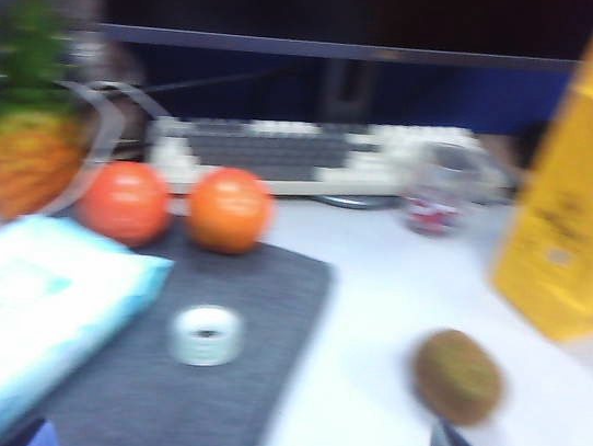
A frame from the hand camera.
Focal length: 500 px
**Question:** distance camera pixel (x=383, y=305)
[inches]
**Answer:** Approx. 18.1 inches.

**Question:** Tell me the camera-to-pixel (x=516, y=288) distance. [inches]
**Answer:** Approx. 18.7 inches.

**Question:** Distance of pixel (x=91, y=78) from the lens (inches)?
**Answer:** Approx. 21.7 inches.

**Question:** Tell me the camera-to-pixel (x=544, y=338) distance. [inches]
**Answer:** Approx. 17.7 inches.

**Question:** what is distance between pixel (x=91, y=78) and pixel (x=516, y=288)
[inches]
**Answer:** Approx. 19.5 inches.

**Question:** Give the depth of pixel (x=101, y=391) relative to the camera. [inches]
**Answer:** Approx. 12.4 inches.

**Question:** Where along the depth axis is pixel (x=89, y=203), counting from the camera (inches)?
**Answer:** Approx. 16.6 inches.

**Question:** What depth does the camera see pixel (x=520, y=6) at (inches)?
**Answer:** Approx. 22.3 inches.

